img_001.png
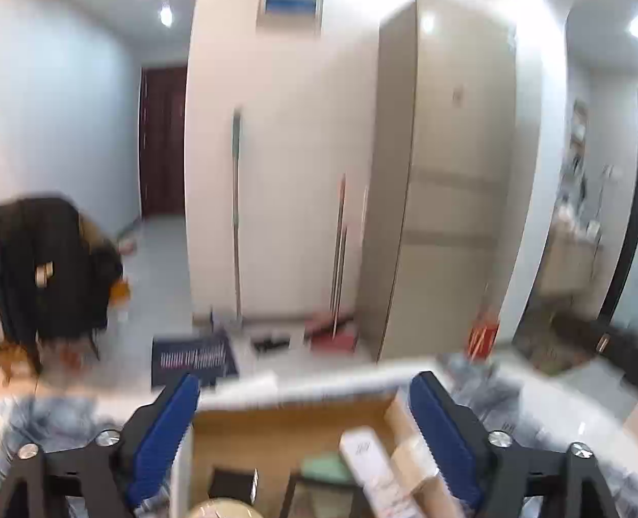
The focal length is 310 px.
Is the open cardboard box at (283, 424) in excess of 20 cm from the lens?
Yes.
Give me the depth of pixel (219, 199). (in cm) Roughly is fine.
150 cm.
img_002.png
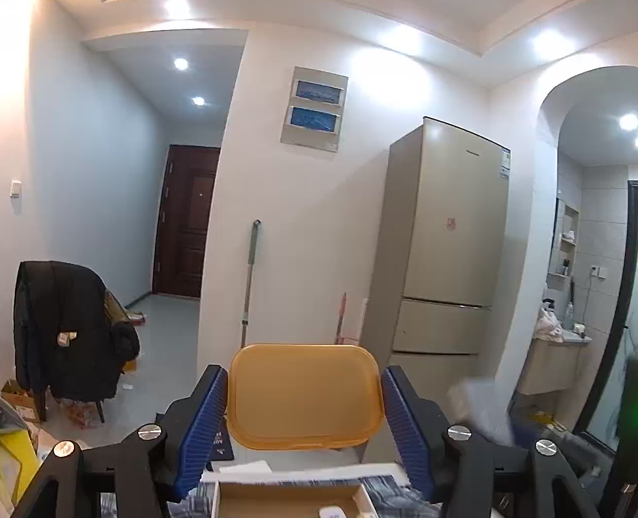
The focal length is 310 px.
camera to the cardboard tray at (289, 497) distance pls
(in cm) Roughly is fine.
39 cm.
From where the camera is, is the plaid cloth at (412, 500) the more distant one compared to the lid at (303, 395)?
Yes.
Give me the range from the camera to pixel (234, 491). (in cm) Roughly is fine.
37 cm.
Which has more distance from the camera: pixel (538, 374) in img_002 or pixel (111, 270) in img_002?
Pixel (111, 270) in img_002.
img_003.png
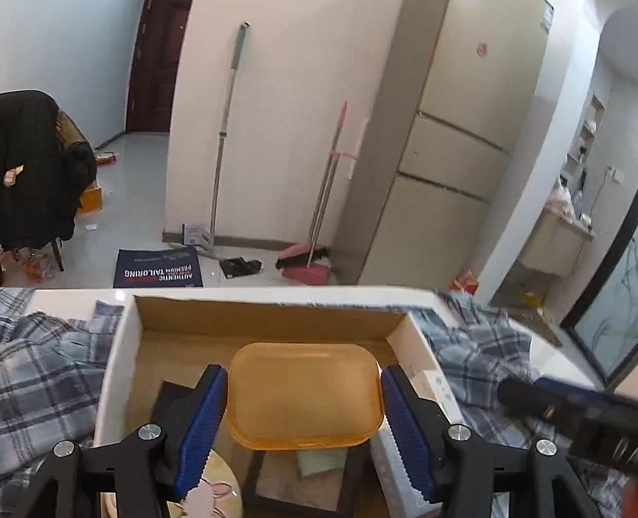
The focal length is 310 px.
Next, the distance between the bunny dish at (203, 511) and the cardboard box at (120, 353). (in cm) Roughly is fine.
12 cm.
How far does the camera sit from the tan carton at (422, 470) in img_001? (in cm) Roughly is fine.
23 cm.
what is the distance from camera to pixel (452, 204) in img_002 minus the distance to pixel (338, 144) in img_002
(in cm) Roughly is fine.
-40 cm.
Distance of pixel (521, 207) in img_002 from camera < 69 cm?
No.
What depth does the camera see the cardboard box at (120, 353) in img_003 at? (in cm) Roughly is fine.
17 cm.
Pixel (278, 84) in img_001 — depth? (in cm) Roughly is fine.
136 cm.
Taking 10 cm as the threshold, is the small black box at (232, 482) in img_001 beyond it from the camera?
Yes.
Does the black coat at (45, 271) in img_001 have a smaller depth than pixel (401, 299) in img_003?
No.
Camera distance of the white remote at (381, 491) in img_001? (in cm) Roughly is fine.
23 cm.
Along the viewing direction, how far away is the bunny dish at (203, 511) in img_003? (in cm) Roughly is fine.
10 cm.
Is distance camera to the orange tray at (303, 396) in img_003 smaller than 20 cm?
Yes.
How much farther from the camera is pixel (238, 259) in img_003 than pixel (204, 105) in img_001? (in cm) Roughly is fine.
25 cm.
